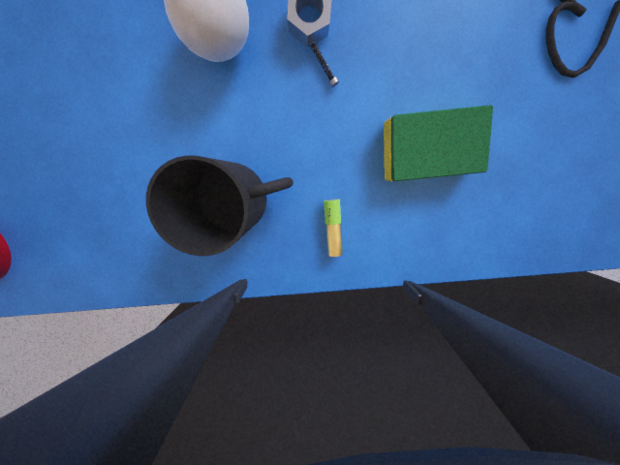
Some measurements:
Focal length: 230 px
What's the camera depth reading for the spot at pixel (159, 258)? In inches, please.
roughly 11.1 inches
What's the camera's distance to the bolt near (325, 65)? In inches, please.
roughly 8.9 inches
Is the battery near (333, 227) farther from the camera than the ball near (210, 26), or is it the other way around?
the battery
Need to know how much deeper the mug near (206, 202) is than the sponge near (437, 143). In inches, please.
roughly 1.5 inches
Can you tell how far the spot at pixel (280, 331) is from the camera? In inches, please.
roughly 24.5 inches
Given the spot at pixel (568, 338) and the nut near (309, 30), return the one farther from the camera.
the spot at pixel (568, 338)
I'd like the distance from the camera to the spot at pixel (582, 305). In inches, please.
roughly 24.5 inches
